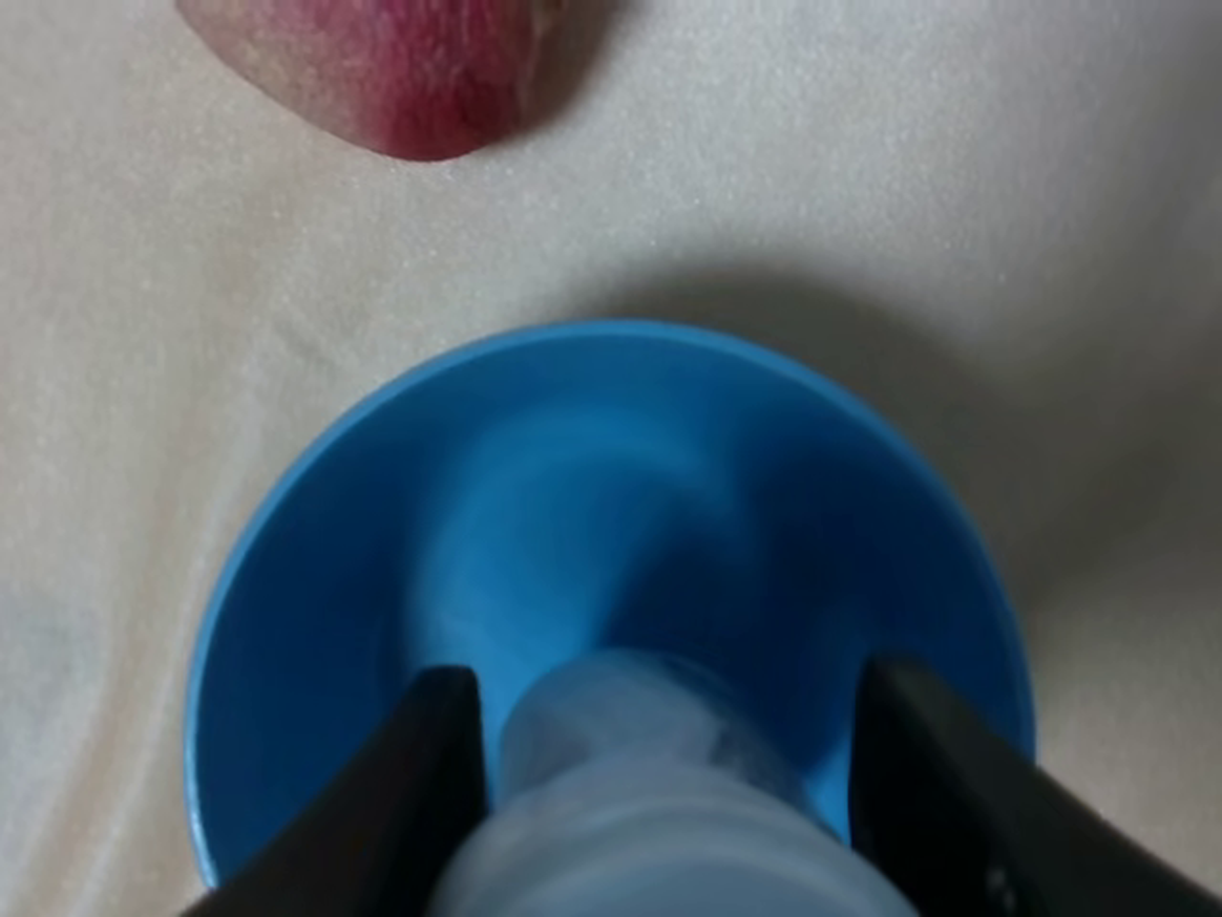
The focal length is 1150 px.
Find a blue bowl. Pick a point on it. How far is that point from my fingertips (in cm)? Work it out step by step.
Where the fingertips would meet: at (653, 747), depth ~ 12.4 cm
Blue bowl: at (306, 574), depth ~ 16.8 cm
Ahead = object depth - fingertip depth = 16.8 - 12.4 = 4.4 cm
Right of the fingertips ~ -4.9 cm
Down from the fingertips ~ -1.4 cm
Distance = sqrt(ahead**2 + right**2 + down**2) = sqrt(4.4**2 + (-4.9)**2 + (-1.4)**2) = 6.7 cm
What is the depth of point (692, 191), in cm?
20.4
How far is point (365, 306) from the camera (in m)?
0.20
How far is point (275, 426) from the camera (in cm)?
20.5
